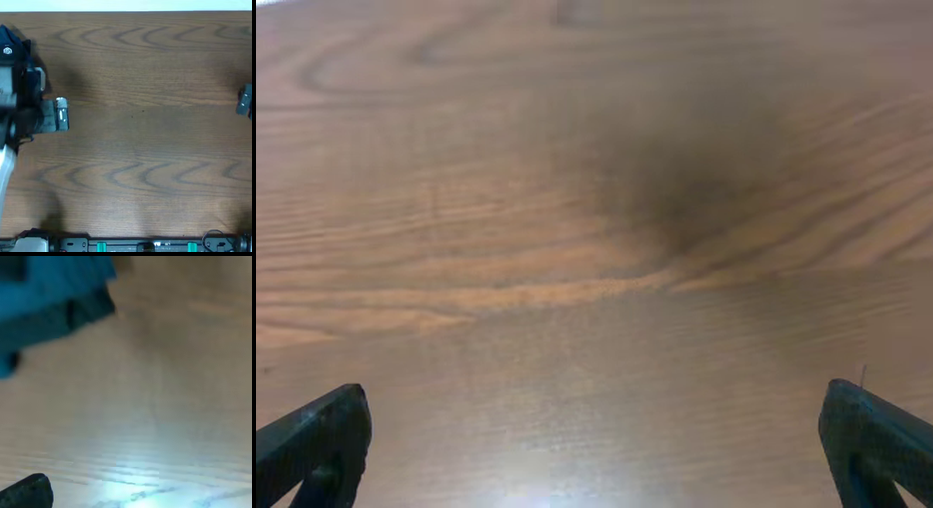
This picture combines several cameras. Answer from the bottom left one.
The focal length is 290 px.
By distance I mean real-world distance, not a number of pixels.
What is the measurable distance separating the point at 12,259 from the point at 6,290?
0.077 ft

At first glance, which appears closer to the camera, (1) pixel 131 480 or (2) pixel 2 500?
(2) pixel 2 500

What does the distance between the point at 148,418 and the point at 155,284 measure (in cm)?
14.4

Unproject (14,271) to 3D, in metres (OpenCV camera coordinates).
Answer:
(-0.078, -0.079, 0.231)

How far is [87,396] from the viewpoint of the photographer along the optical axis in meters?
0.32

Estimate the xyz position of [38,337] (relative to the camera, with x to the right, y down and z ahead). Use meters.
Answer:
(-0.076, -0.040, 0.285)

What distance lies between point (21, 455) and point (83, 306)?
0.17m

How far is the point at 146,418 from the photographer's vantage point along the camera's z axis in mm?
312

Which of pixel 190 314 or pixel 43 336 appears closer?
pixel 43 336

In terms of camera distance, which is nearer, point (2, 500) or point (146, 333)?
point (2, 500)

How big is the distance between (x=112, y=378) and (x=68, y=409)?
0.06m

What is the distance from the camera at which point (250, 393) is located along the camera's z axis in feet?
0.97

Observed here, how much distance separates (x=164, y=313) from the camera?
1.026 feet

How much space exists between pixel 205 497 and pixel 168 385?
128 mm

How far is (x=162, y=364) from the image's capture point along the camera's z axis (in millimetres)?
311

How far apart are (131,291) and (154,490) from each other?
8.44 inches

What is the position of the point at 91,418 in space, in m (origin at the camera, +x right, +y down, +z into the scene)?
(-0.034, 0.038, 0.320)

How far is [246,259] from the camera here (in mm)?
302

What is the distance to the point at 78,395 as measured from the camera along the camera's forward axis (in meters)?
0.32

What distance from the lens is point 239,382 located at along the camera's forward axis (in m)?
0.30

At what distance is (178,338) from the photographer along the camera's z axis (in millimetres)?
310

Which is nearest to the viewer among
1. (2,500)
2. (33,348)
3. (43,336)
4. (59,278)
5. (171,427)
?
(2,500)

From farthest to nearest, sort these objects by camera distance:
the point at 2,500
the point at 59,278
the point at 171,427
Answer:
the point at 171,427 > the point at 59,278 > the point at 2,500
